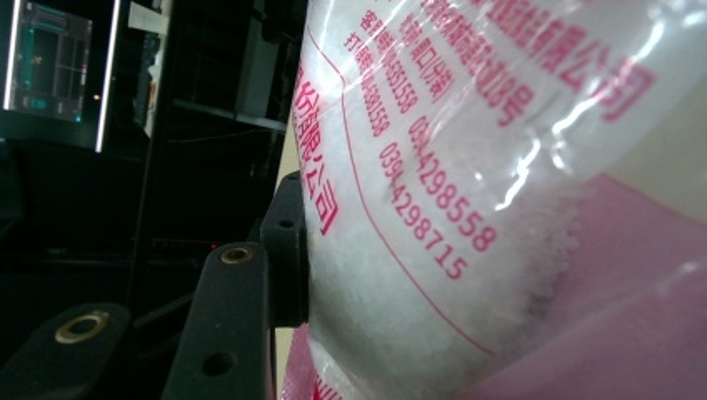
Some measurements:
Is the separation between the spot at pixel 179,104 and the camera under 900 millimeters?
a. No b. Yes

a

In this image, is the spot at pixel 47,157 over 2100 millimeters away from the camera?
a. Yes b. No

b

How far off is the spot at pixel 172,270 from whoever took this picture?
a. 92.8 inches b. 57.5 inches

b

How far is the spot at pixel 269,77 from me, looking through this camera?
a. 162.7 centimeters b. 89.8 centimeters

a

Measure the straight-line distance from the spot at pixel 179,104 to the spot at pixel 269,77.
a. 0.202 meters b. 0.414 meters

b

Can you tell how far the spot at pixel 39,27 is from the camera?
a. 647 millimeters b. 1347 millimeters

b

